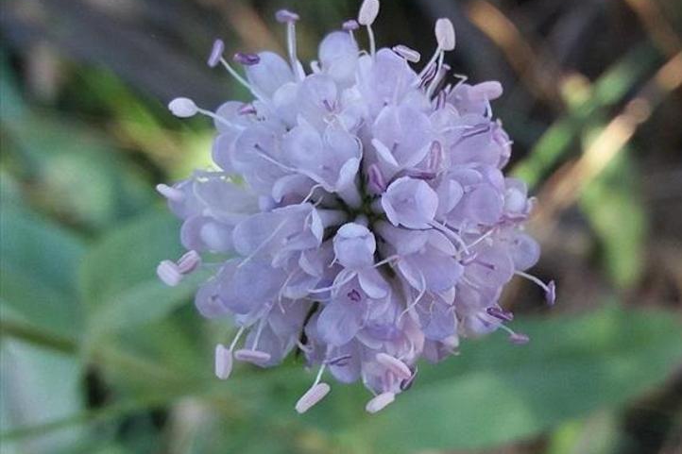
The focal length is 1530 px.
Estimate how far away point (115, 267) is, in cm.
12.0
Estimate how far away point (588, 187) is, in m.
0.14
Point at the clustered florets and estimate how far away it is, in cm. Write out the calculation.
Position in the image: (352, 212)
Edges: (332, 34), (375, 411)
Apparent size = sqrt((375 - 332)^2 + (411 - 34)^2) = 379 px
Real size ≈ 2.4 cm
Distance = focal length * real size / apparent size = 1530 * 2.4 / 379 = 9.7 cm
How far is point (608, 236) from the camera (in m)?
0.14
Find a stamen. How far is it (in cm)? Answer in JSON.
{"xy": [193, 109], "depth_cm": 9.9}
